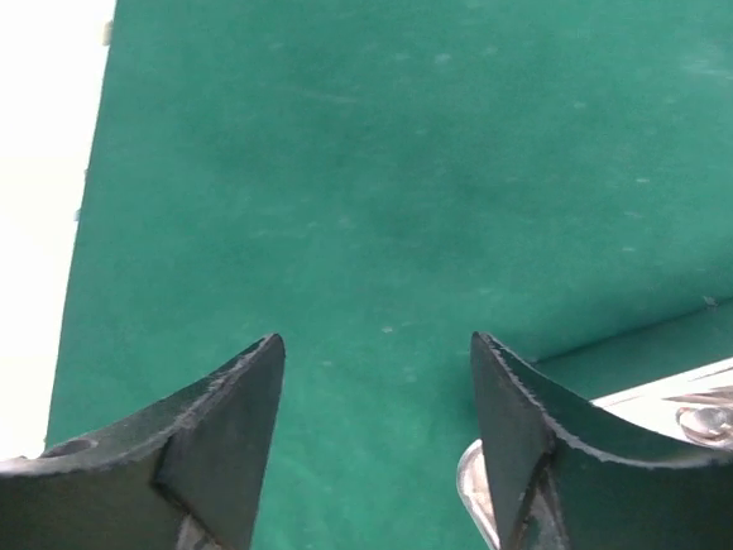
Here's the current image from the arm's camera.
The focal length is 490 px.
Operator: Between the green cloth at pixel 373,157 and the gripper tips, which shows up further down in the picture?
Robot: the gripper tips
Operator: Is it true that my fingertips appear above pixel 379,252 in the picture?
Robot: no
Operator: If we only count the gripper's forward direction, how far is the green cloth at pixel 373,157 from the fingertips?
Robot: 8.4 cm
